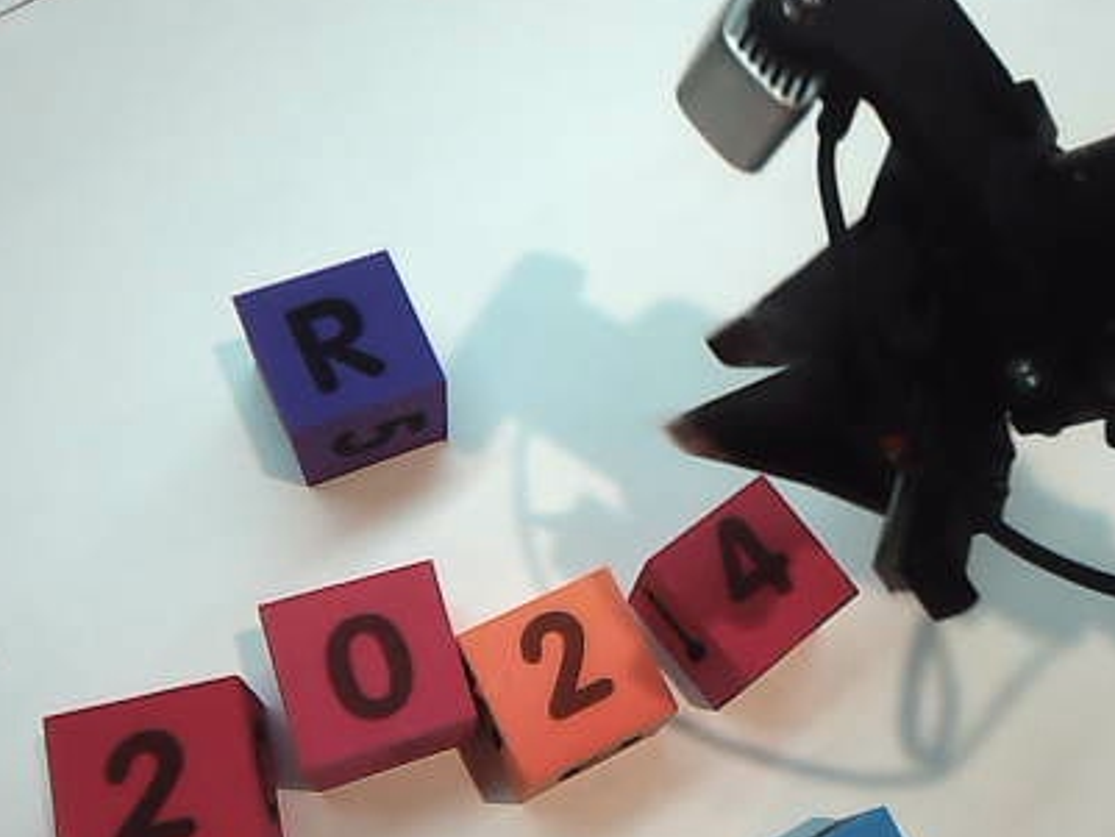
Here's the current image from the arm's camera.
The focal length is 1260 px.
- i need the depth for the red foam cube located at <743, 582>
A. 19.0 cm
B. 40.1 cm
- B
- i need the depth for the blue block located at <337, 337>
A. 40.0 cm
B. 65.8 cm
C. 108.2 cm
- A
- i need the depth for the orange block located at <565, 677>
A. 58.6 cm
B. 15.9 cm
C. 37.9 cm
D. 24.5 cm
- C
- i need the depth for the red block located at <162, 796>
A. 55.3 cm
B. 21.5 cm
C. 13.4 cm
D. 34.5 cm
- D
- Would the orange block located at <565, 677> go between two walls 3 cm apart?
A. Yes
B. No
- B
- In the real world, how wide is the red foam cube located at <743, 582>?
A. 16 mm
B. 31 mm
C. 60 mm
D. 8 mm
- C
